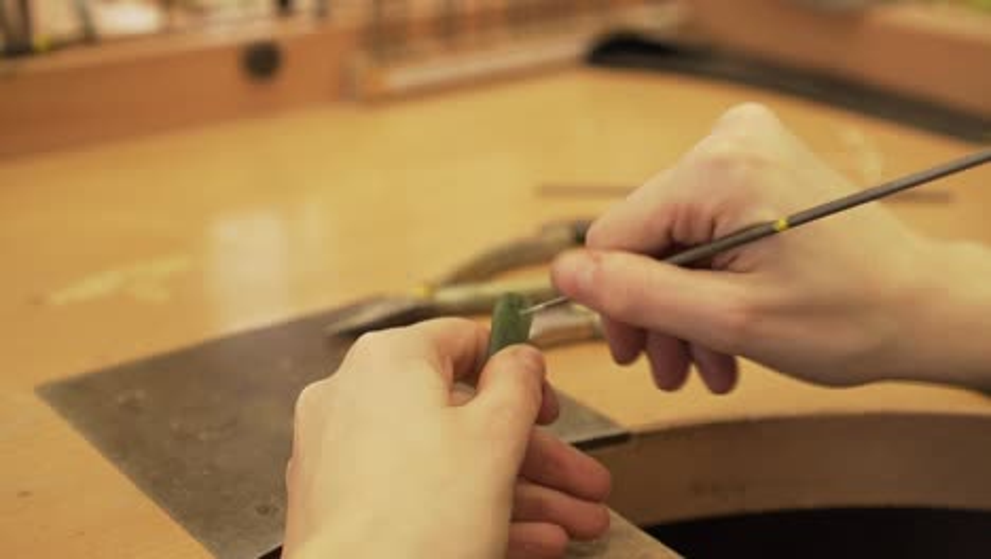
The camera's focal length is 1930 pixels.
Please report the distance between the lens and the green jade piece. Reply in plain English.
The green jade piece lies at roughly 568 mm from the camera.
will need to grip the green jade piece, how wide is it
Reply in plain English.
Side to side, the width of the green jade piece is about 11 mm.
